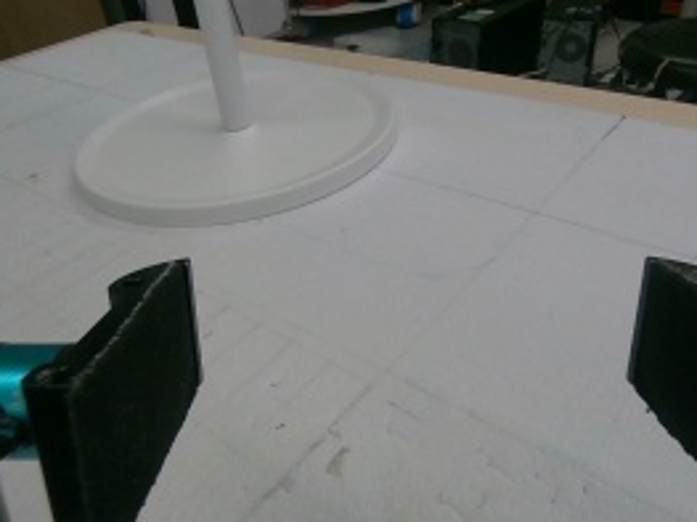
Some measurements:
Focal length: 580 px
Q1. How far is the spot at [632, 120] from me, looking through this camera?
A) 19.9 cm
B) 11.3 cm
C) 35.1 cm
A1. C

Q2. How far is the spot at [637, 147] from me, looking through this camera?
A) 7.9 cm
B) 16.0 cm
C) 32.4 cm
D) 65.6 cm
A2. C

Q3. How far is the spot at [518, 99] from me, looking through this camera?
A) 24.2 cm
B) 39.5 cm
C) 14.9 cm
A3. B

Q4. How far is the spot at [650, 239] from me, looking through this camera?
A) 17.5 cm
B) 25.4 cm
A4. B

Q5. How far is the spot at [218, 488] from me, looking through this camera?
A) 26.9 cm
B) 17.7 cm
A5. B

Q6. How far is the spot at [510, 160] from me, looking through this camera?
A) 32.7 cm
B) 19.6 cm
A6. A

